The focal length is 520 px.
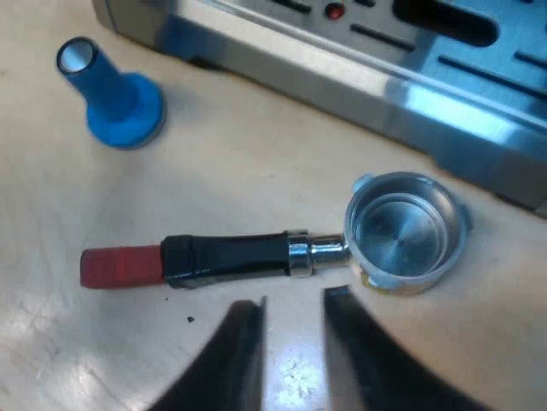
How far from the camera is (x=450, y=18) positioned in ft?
0.91

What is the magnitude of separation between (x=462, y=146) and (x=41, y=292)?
0.26 meters

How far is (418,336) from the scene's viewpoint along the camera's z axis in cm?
28.5

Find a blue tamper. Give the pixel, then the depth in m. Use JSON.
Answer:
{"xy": [115, 94], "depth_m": 0.306}

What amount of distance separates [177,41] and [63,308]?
0.581 ft

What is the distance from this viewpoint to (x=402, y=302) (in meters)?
0.29

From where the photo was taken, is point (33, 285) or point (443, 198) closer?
point (443, 198)

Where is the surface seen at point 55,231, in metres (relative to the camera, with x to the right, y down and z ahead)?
(-0.143, 0.010, 0.333)

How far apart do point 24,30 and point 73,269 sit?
186 millimetres

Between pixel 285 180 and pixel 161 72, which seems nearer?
pixel 285 180

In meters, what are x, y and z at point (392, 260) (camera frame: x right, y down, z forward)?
(0.058, 0.024, 0.273)

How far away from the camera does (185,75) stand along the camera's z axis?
1.150ft

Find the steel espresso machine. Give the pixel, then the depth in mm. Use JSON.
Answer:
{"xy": [385, 60], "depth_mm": 269}

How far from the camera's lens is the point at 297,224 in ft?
1.02

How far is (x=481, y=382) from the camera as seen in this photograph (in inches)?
10.81

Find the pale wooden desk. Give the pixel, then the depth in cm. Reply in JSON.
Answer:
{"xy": [256, 171], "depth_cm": 32.4}

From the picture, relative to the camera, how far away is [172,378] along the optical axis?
29.6 centimetres

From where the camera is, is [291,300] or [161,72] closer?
[291,300]

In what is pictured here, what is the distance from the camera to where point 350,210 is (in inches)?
10.53

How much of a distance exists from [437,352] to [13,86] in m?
0.33
